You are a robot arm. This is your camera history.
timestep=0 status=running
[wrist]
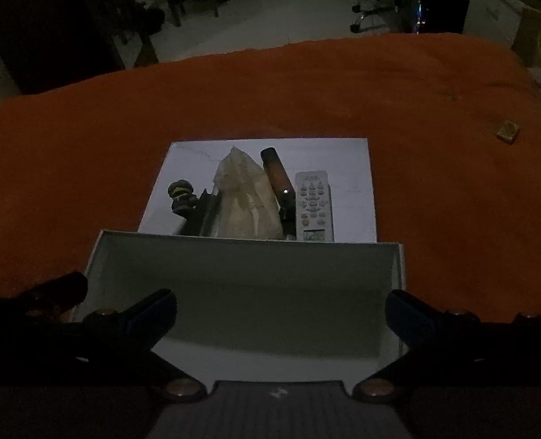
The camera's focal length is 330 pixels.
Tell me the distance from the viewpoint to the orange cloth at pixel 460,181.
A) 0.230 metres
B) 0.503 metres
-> B)
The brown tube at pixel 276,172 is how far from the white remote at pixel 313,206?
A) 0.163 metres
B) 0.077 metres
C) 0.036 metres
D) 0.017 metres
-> B)
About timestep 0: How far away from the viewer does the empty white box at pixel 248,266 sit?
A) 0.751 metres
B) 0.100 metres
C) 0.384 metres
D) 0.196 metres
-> C)
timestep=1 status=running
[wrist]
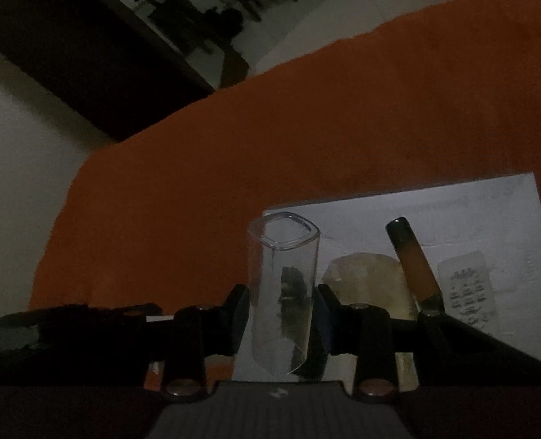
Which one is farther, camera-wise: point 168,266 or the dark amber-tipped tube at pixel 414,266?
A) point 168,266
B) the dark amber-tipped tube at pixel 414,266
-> A)
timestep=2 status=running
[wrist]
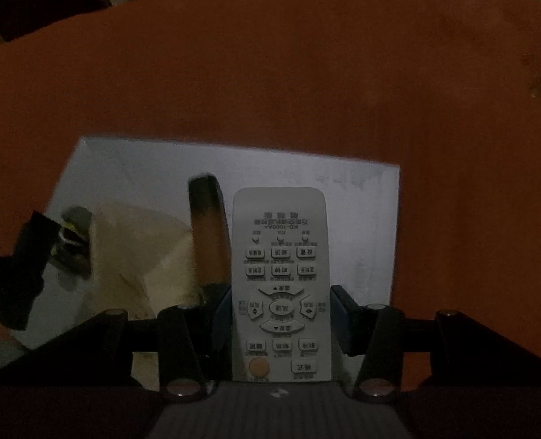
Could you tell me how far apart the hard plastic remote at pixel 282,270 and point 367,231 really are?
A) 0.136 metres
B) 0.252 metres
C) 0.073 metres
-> A)
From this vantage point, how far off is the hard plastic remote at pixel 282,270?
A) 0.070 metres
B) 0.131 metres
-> B)
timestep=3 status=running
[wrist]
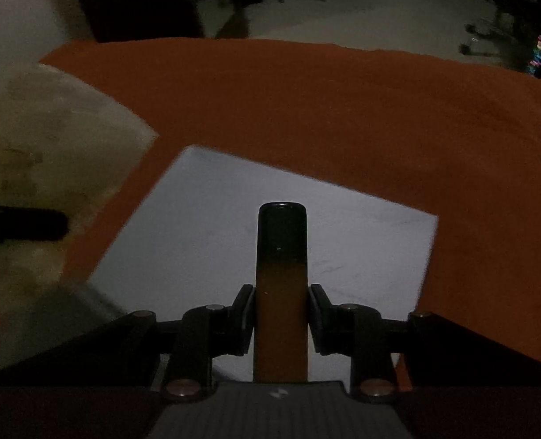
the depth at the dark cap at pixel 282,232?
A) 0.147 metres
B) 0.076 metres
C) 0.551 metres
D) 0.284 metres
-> A)
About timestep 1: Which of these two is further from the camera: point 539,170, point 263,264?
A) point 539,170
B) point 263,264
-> A)
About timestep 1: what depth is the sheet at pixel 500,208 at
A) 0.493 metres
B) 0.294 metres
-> B)
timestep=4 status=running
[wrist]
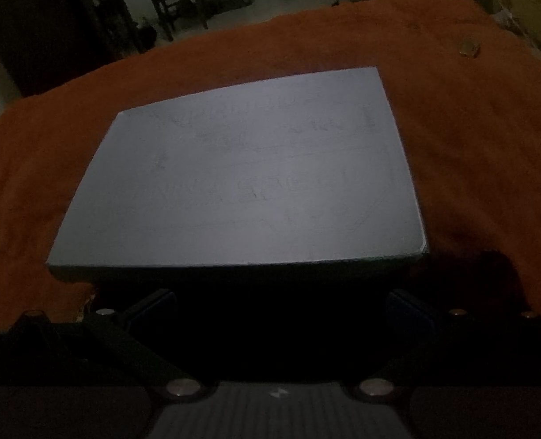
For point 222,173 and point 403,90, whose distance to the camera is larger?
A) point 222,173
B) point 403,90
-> B)
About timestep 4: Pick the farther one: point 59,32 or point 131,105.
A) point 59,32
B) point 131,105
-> A)
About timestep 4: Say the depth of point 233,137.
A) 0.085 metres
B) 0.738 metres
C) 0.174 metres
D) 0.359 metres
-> D)
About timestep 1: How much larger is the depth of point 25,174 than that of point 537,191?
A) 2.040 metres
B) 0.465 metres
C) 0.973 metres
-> C)
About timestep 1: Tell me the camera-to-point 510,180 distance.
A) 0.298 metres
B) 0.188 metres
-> A)
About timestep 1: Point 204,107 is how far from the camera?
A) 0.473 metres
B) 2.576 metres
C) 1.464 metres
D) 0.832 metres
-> D)
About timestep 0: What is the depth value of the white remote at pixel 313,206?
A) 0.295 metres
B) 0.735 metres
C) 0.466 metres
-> C)
